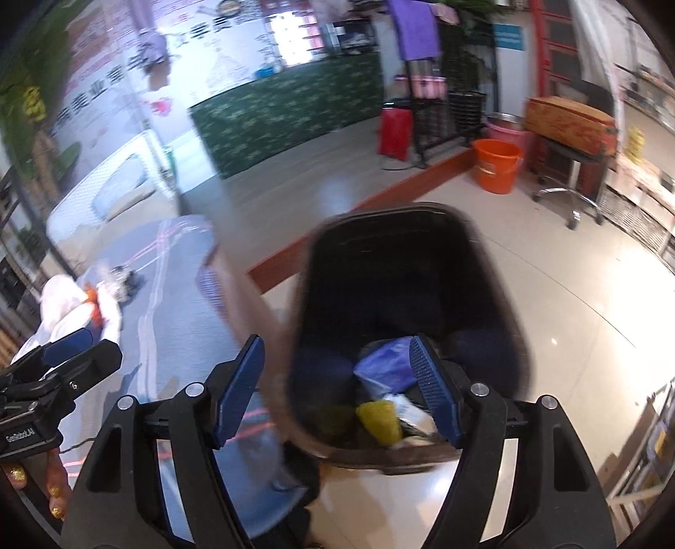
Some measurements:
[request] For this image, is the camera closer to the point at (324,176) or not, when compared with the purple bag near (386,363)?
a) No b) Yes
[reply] a
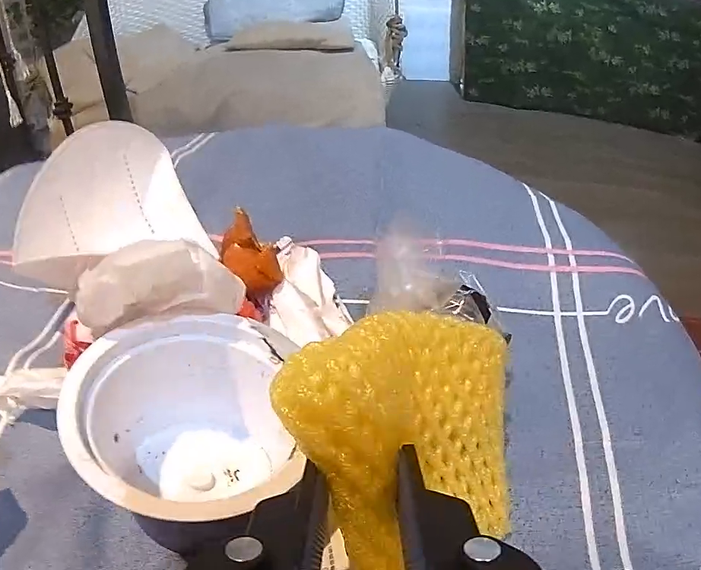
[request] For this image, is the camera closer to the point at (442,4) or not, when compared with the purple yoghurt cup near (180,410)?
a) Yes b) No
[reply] b
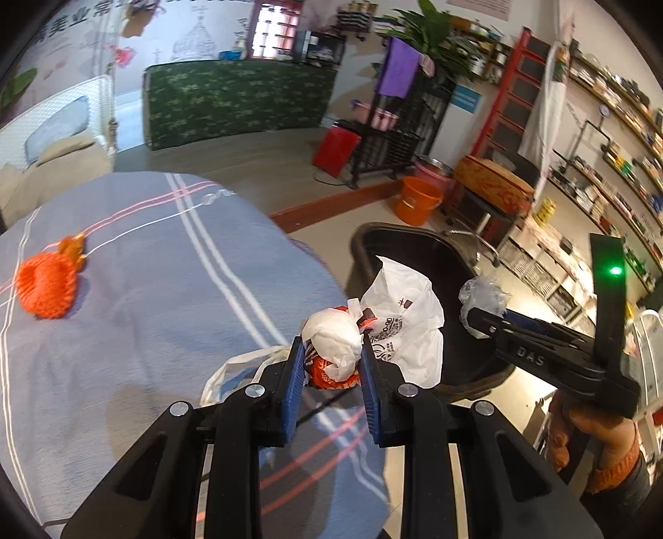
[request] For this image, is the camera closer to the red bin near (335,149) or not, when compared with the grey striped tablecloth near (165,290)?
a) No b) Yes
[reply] a
